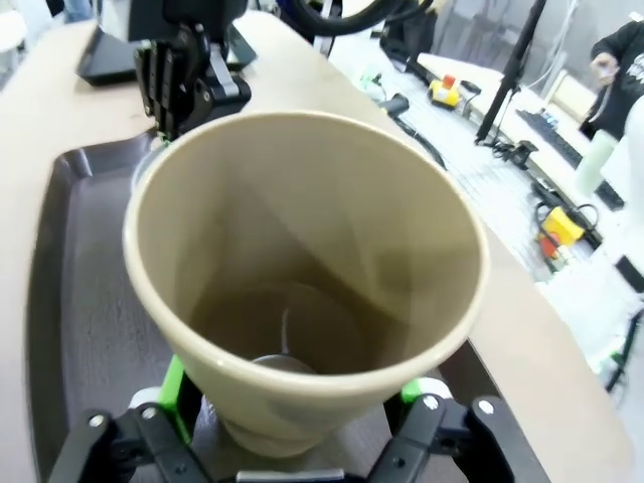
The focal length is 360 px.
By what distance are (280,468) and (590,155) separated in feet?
2.997

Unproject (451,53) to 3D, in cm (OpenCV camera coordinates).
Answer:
(164.6, -236.0, 375.6)

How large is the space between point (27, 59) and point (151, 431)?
77.0 cm

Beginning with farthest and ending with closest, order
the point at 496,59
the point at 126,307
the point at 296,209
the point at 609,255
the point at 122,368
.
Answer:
the point at 496,59
the point at 609,255
the point at 126,307
the point at 122,368
the point at 296,209

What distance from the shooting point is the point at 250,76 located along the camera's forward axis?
520 mm

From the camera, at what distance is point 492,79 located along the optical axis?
1155mm

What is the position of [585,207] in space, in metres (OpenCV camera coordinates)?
(0.646, -0.100, 0.701)

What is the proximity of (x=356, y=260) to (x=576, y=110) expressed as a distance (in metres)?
2.958

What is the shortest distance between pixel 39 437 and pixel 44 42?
2.675 ft

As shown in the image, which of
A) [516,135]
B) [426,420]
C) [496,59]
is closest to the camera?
[426,420]

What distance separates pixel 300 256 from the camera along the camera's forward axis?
0.493ft

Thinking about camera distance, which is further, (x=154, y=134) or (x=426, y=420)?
(x=154, y=134)

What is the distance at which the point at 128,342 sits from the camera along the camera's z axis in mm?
214

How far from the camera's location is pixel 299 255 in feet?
0.491

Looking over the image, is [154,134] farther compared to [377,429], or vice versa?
[154,134]

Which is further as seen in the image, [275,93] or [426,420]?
[275,93]

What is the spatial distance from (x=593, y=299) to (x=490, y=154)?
0.573 metres

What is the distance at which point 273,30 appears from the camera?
728 millimetres

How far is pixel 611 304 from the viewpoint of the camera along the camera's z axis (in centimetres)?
36.6

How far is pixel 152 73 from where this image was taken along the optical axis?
0.216 meters

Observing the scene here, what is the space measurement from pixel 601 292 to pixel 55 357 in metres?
0.580

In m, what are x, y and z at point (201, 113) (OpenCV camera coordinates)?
(-0.065, -0.078, 0.193)

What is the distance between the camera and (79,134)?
1.148 feet
